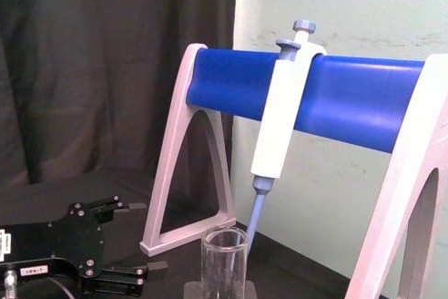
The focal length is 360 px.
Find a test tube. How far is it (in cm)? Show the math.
Location: (223, 271)
Edge pixels: (202, 295), (243, 295)
Span in the image = 243 − 202 = 41 px
Actual span ≈ 1.6 cm
Distance = focal length × actual span / span in the image = 360 × 1.6 / 41 = 14.0 cm
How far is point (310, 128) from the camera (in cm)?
31.8
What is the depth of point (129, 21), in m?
0.715
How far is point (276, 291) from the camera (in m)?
0.449
